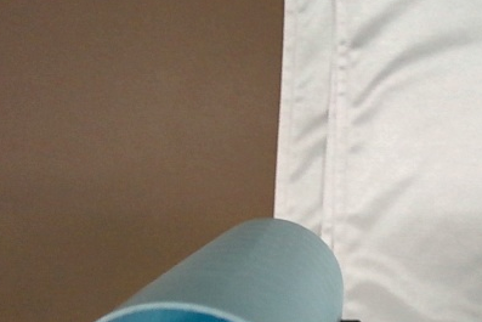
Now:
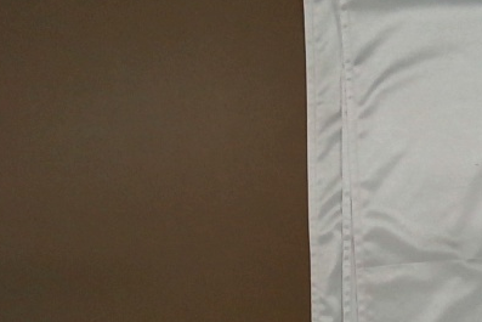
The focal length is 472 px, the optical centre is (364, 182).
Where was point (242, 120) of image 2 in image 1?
[189, 116]
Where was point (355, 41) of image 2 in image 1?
[354, 15]
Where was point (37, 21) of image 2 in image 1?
out of view
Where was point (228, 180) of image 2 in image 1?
[165, 198]
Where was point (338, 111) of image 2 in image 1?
[323, 112]
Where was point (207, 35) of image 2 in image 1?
out of view
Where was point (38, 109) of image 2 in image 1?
out of view
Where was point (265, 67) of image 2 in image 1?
[226, 44]
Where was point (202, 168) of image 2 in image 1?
[130, 178]
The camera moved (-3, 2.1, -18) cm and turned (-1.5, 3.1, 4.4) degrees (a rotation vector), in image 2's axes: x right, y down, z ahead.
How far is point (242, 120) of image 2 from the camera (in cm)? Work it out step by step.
Match in image 1: (189, 116)
Lens distortion: small
Corrected for the turn = (189, 116) rotated by (1.5, -3.1, -4.4) degrees = (153, 117)
Parallax in x = 153 − 242 = -89 px
Pixels from centre = 153 − 364 = -211 px
Depth = (focal length × move right − pixels from centre × move ahead) ÷ parallax = (472 × (-3) − (-211) × (-18)) ÷ (-89) = (-1416 − 3798) ÷ (-89) = -5214 ÷ (-89) = 58.6 cm
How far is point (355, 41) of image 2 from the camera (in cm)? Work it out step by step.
Match in image 1: (354, 15)
Lens distortion: small
Corrected for the turn = (354, 15) rotated by (1.5, -3.1, -4.4) degrees = (315, 3)
Parallax in x = 315 − 355 = -40 px
Pixels from centre = 315 − 364 = -49 px
Depth = (focal length × move right − pixels from centre × move ahead) ÷ parallax = (472 × (-3) − (-49) × (-18)) ÷ (-40) = (-1416 − 882) ÷ (-40) = -2298 ÷ (-40) = 57.5 cm
